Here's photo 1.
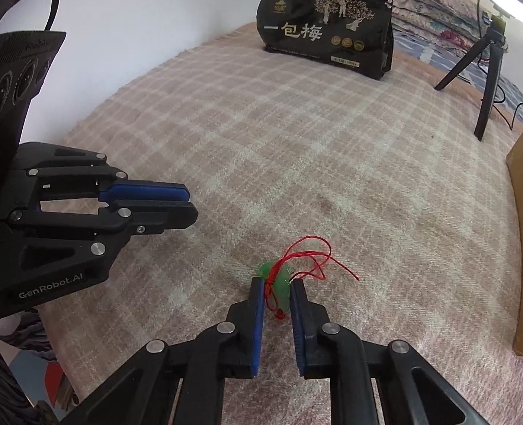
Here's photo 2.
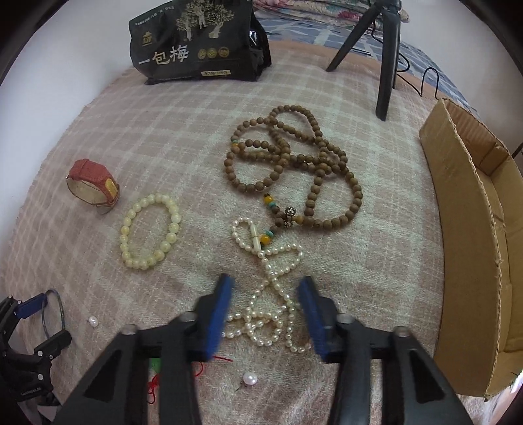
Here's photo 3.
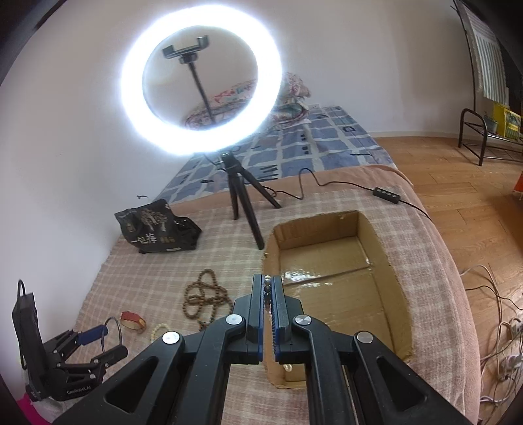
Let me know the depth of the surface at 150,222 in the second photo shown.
0.140 meters.
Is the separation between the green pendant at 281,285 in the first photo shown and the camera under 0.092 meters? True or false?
False.
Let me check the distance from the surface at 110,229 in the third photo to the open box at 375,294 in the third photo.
0.846 meters.
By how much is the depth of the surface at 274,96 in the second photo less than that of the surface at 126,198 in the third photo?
0.512 meters.
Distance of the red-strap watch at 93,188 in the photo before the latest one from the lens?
0.123 meters.
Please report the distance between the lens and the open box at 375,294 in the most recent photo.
0.262 meters.
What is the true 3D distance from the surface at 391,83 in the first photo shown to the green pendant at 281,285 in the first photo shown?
0.320 meters.
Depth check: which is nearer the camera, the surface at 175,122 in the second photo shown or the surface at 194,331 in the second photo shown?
The surface at 194,331 in the second photo shown.
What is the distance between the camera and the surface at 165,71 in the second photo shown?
0.226 meters.
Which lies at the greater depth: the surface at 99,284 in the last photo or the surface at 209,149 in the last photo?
The surface at 99,284 in the last photo.
